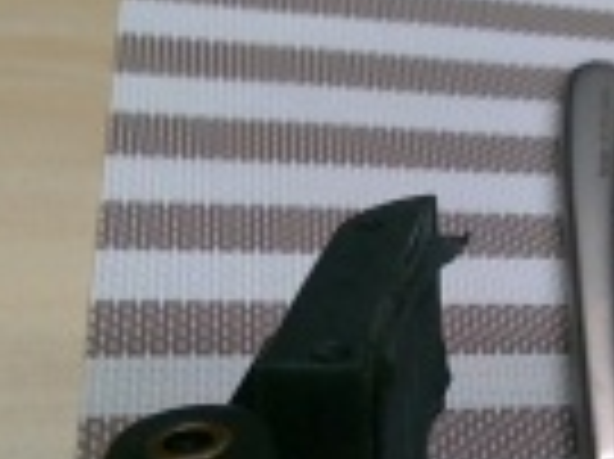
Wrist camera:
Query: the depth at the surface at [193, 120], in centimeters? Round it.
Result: 22 cm
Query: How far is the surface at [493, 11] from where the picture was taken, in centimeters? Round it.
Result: 25 cm
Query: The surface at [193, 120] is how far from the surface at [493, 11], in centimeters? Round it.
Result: 8 cm
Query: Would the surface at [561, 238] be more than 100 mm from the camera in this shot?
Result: yes
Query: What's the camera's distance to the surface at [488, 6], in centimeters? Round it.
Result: 25 cm
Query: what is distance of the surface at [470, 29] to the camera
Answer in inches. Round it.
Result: 10 in
